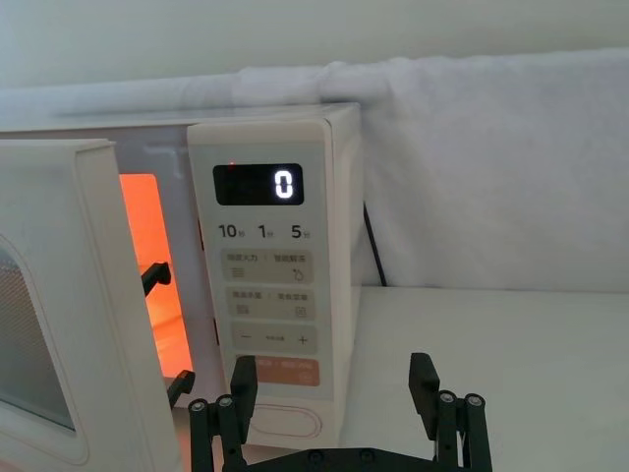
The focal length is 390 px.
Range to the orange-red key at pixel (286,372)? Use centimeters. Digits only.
26.4

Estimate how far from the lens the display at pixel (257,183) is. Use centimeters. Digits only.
22.0

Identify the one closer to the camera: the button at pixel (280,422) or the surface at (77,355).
surface at (77,355)

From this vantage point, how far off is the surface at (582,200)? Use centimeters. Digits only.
46.1

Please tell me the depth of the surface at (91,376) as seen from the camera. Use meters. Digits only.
0.158

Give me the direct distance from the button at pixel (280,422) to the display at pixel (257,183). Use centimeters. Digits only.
17.6

